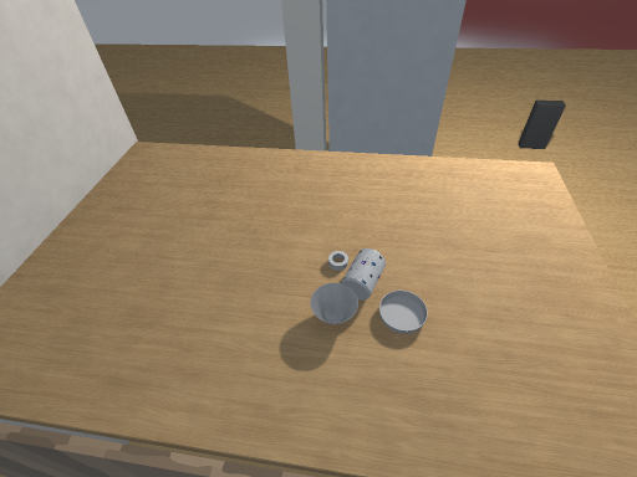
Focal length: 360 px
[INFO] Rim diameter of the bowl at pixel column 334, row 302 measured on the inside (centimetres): 10.4
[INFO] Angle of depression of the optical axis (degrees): 46
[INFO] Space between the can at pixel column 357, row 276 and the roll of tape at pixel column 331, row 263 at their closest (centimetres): 2.3
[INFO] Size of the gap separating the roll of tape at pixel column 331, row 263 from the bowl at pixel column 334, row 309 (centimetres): 8.6
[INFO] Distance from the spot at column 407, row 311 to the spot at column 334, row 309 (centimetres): 17.0
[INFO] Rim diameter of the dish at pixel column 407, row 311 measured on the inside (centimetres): 10.4
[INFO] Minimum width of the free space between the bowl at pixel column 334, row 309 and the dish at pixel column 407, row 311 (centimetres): 5.7
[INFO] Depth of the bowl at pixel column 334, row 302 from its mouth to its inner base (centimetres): 5.0
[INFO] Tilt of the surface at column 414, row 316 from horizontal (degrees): 0
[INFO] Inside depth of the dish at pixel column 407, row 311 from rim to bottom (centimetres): 1.9
